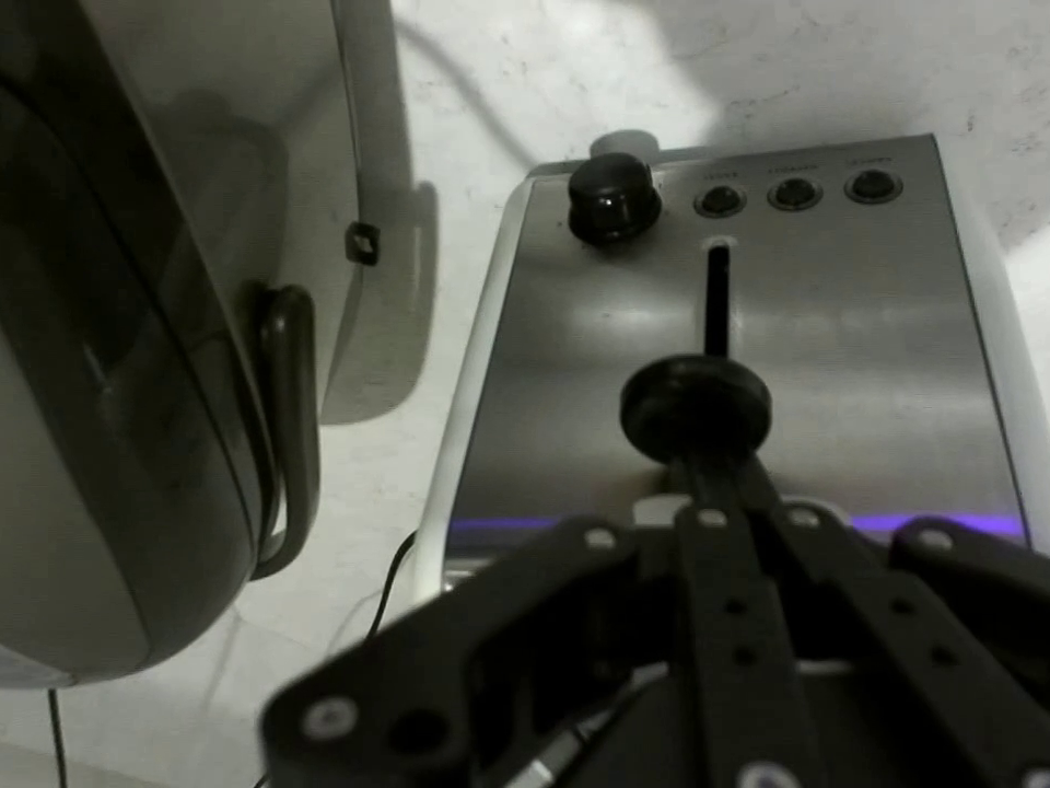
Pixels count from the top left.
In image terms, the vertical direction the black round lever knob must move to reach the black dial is up.
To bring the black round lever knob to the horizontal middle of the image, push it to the left.
